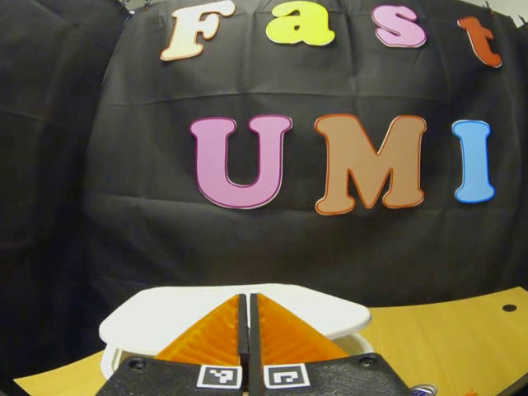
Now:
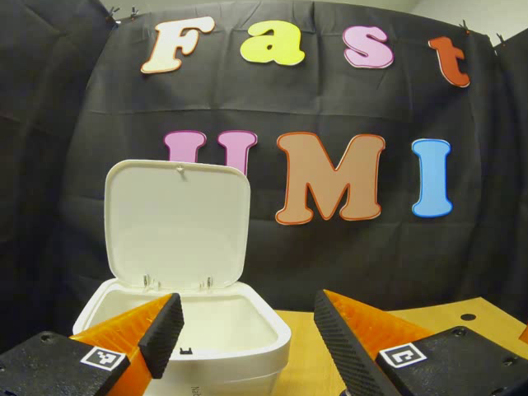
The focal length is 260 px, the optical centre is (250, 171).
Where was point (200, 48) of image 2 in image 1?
[222, 32]
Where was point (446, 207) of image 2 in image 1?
[489, 191]
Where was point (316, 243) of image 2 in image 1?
[359, 233]
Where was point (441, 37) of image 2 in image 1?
[468, 17]
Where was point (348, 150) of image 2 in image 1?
[390, 132]
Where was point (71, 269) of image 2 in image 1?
[96, 270]
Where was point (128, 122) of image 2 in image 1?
[151, 112]
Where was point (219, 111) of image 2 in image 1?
[249, 95]
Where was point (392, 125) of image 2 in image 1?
[432, 106]
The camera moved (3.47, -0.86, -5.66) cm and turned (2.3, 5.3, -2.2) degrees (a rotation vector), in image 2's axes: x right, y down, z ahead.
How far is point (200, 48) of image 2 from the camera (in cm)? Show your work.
In image 1: (222, 32)
Lens distortion: too large to triangulate
Depth ≈ 84.2 cm
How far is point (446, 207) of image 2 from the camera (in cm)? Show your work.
In image 1: (489, 191)
Lens distortion: too large to triangulate
Depth ≈ 66.0 cm
